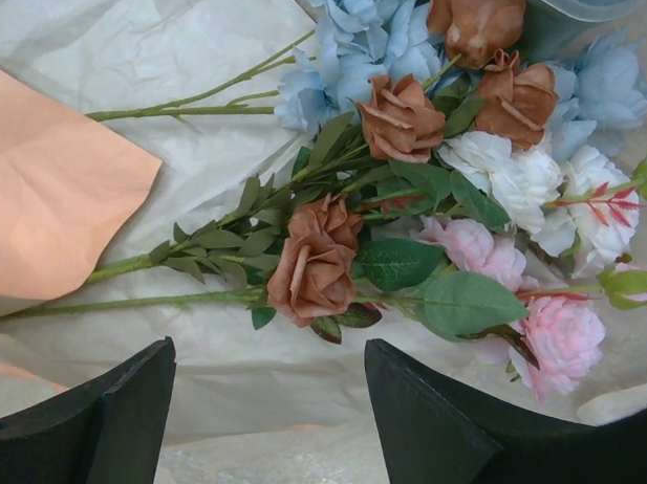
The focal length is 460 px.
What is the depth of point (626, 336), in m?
0.291
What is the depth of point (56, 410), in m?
0.083
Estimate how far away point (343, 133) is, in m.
0.248
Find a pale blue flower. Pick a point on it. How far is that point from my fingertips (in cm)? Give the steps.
Where the fingertips would meet: pixel (269, 350), depth ≈ 14.6 cm
Pale blue flower: pixel (616, 93), depth ≈ 26.0 cm
Ahead = object depth − fingertip depth = 26.0 − 14.6 = 11.4 cm
Right of the fingertips ≈ 19.9 cm
Down from the fingertips ≈ -11.9 cm
Total distance = √(ahead² + right² + down²) = √(11.4² + 19.9² + (-11.9)²) = 25.8 cm
